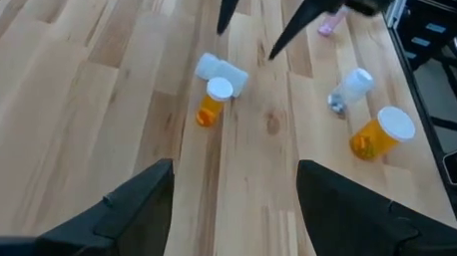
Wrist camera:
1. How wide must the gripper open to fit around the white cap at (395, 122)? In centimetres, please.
4.6
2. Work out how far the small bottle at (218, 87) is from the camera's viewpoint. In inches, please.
13.0
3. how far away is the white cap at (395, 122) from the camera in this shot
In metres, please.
0.374
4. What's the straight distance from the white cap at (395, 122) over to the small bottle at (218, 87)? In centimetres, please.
21.5
